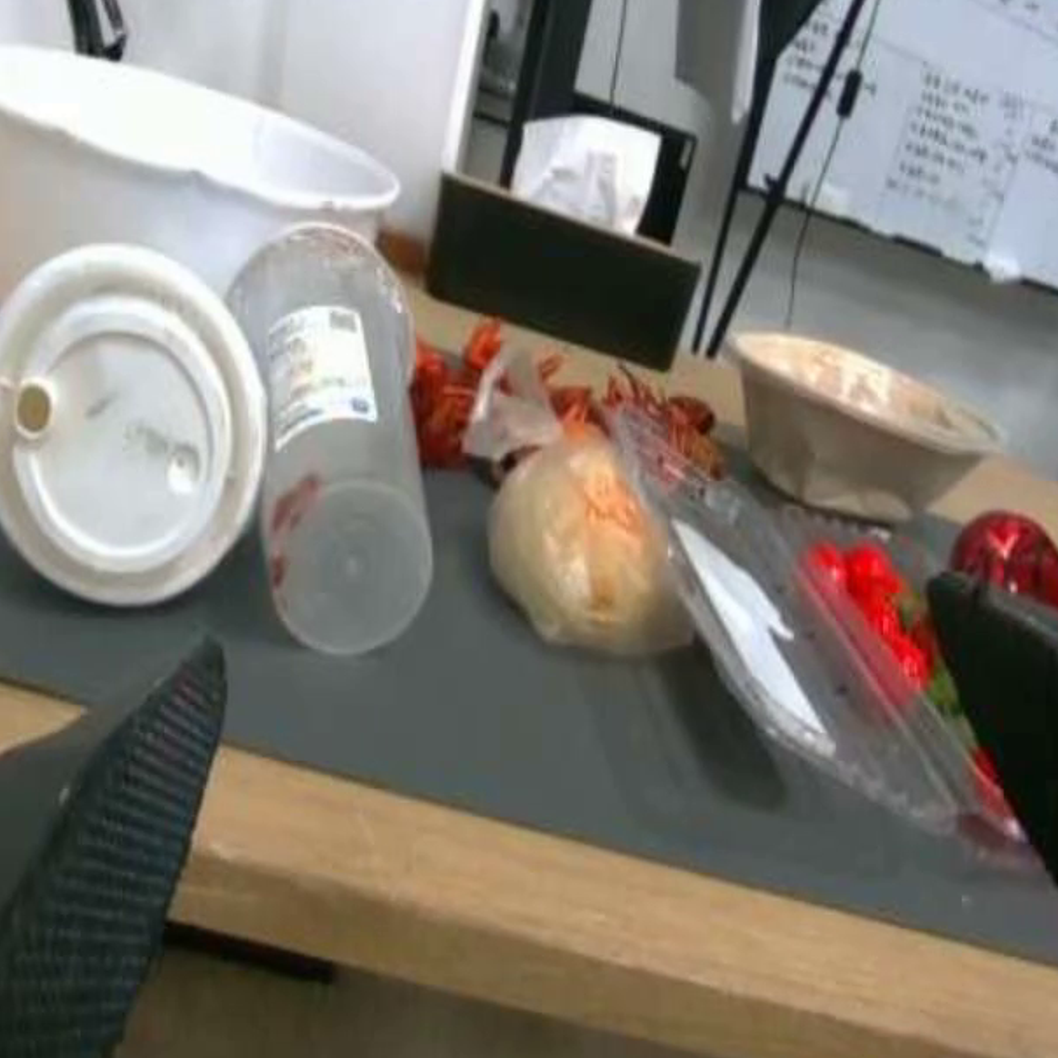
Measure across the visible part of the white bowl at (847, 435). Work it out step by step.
True size ≈ 13.7 cm
Edge pixels: (744, 389), (953, 482)
Size in the image = √((953 - 744)² + (482 - 389)²) = 229 px
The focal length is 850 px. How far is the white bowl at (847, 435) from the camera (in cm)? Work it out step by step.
Distance from the camera = focal length · true size / size in the image = 850 · 13.7 / 229 = 50.9 cm
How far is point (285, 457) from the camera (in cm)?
27.6
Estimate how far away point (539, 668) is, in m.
0.32
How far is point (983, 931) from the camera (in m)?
0.28
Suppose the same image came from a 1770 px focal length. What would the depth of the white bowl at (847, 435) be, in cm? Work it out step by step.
Distance from the camera = focal length · true size / size in the image = 1770 · 13.7 / 229 = 105.9 cm
